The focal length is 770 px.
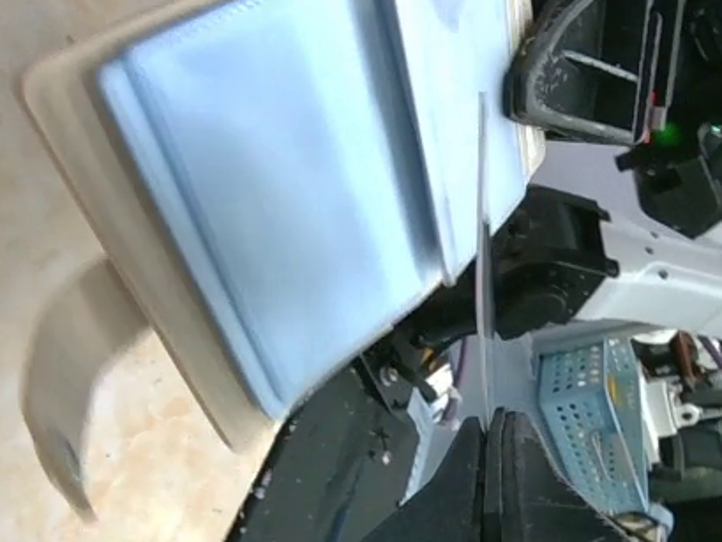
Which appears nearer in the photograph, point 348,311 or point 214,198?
point 214,198

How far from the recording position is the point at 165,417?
0.33 m

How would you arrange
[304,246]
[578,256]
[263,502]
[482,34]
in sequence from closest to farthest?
[304,246] < [482,34] < [263,502] < [578,256]

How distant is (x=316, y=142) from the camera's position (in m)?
0.19

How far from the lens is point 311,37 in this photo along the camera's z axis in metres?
0.18

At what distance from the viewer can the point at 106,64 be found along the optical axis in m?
0.15

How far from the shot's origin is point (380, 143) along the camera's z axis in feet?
0.65

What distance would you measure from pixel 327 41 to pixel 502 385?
61.1 cm

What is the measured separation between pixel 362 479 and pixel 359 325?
0.856 ft

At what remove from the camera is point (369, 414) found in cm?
47.8

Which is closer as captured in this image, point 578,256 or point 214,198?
point 214,198

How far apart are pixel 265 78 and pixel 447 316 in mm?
370

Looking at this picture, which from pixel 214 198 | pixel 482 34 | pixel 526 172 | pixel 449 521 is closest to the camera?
pixel 449 521

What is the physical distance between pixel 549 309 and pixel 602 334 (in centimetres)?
44.0

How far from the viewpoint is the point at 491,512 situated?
9.5 centimetres

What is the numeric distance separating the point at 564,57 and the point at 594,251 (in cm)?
24.4

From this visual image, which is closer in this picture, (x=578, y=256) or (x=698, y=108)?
(x=698, y=108)

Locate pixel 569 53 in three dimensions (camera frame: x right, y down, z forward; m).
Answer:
(0.071, -0.073, 0.255)

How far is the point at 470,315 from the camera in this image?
52.0cm

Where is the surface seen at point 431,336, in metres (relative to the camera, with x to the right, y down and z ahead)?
(0.050, 0.046, 0.534)

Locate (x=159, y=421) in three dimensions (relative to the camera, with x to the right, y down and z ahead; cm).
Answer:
(-7.9, 6.1, 32.1)

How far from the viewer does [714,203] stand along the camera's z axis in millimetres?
389

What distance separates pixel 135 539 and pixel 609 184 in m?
0.65
